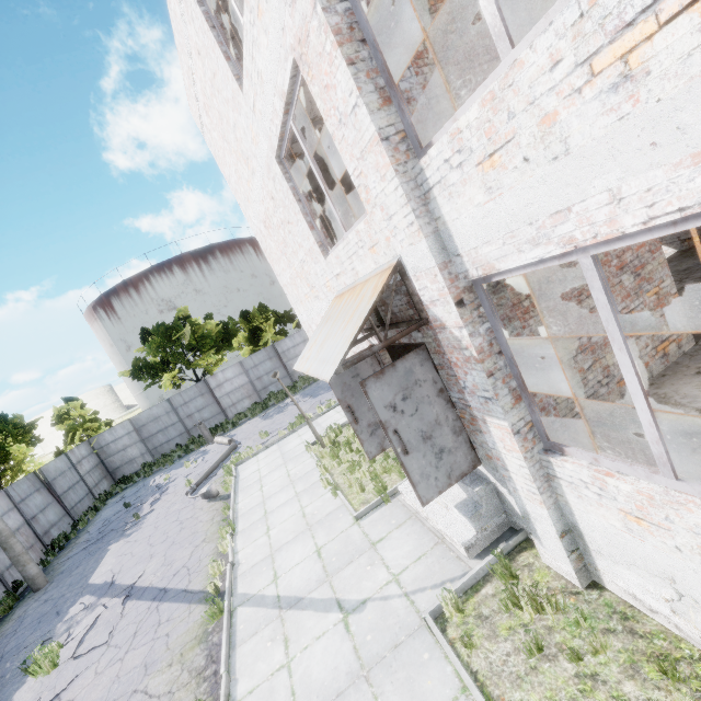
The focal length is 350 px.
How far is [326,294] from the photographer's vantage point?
844 centimetres

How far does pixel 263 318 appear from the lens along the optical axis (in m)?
34.0

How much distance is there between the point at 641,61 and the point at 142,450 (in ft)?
100

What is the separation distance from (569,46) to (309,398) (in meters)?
20.3

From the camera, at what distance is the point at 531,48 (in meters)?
2.15

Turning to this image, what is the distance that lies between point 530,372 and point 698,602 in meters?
2.43

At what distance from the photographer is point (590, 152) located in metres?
2.15

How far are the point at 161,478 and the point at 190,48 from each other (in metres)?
20.0

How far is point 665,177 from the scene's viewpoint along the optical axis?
190cm

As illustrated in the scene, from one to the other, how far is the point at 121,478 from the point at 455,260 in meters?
28.3

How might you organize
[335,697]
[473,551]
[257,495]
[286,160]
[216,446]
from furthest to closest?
[216,446] → [257,495] → [286,160] → [473,551] → [335,697]

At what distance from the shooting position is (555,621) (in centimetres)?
418

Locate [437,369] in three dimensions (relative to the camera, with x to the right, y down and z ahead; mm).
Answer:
(1323, 291, 5324)

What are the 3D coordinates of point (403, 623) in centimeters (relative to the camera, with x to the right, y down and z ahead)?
(77, 394, 505)

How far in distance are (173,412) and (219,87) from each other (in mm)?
23593

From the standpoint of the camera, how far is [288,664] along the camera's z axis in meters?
5.32

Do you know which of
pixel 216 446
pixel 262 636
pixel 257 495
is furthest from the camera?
pixel 216 446

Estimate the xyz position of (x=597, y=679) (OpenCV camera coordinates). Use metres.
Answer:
(2.49, 3.32, 3.53)

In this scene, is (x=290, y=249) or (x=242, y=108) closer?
(x=242, y=108)

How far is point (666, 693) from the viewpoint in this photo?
10.6 feet

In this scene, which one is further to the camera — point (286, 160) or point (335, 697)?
point (286, 160)

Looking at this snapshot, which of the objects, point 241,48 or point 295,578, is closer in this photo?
point 295,578

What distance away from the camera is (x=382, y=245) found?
4.95 metres
